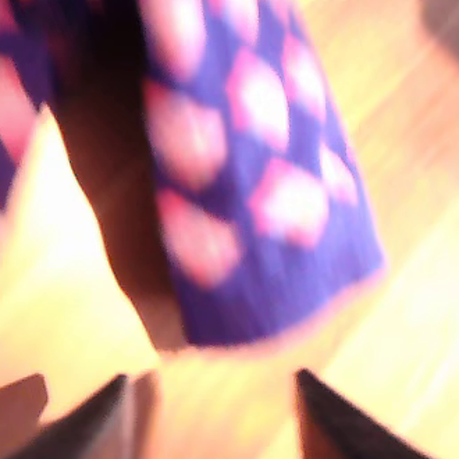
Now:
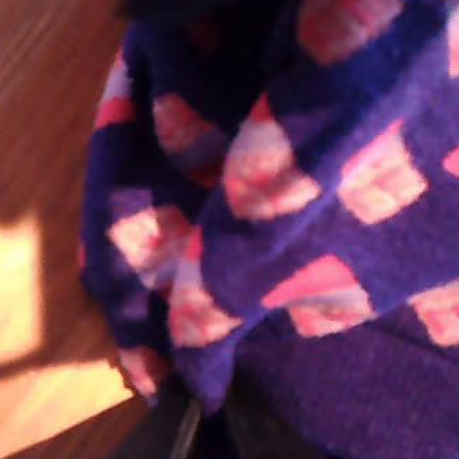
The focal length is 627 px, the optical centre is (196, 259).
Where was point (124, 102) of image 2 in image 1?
out of view
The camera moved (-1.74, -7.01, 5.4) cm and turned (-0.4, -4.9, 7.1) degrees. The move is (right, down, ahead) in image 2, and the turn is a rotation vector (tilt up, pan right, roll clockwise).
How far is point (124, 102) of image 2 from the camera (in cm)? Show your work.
Same point in image 1: out of view, so can't triangulate
Depth by eye: about 12.2 cm
